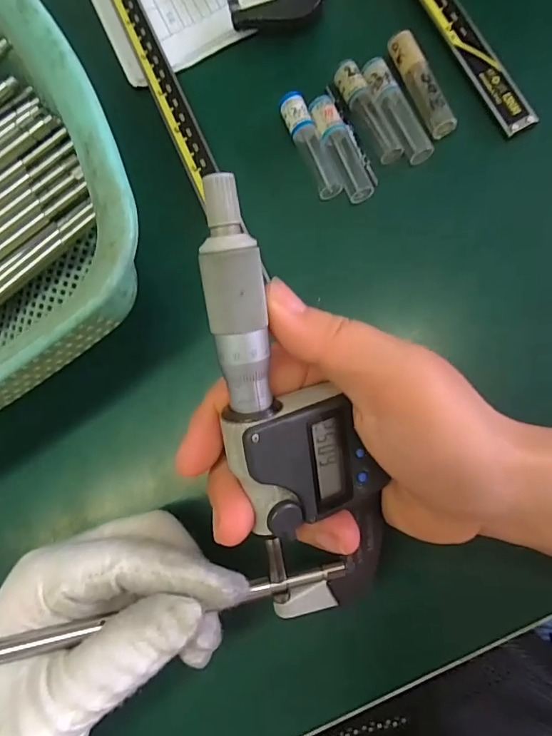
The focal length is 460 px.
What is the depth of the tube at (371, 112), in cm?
23.9
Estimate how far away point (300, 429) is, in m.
0.139
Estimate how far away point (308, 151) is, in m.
0.236
